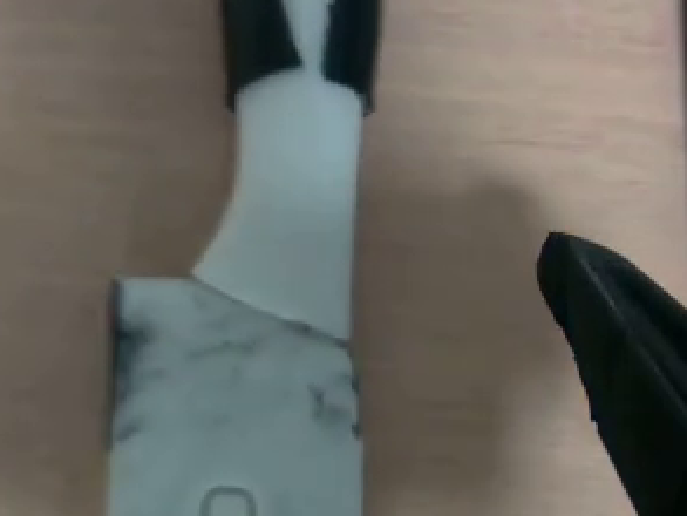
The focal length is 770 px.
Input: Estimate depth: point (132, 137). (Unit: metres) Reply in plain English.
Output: I'd estimate 0.161m.
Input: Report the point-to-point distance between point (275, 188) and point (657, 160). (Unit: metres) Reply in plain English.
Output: The distance is about 0.088m.
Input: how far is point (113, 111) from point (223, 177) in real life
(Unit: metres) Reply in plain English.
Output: Roughly 0.029m.
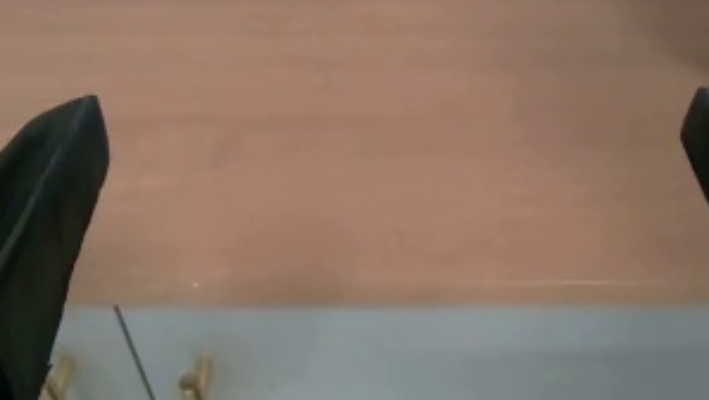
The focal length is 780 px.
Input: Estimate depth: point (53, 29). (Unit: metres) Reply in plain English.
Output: I'd estimate 0.486m.
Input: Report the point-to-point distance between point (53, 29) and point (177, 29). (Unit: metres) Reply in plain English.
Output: The distance is about 0.081m.
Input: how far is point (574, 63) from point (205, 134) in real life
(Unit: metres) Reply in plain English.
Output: Roughly 0.223m.
